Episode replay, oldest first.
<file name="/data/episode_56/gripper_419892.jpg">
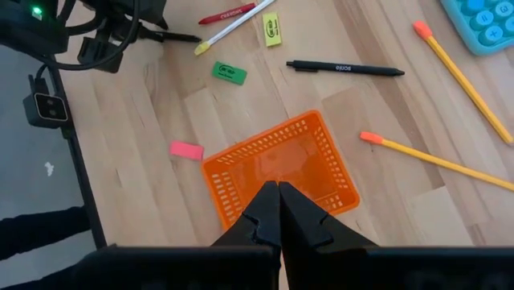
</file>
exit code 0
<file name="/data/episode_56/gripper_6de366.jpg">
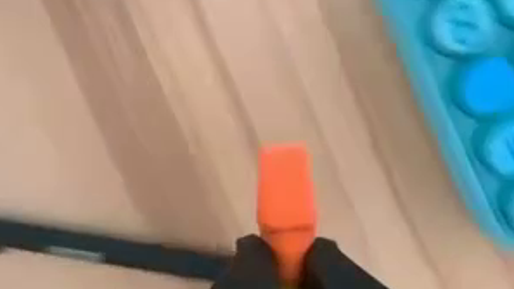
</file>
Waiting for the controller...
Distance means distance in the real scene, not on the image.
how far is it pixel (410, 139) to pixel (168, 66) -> 8.9 cm
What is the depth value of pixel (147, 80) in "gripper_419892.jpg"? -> 40.4 cm
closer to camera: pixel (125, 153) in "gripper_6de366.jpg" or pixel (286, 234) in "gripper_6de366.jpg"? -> Pixel (286, 234) in "gripper_6de366.jpg"
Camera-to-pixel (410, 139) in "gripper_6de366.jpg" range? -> 19.6 cm
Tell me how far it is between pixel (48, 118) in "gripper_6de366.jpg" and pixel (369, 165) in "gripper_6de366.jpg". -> 11.9 cm
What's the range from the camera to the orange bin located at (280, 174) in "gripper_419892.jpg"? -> 34.6 cm
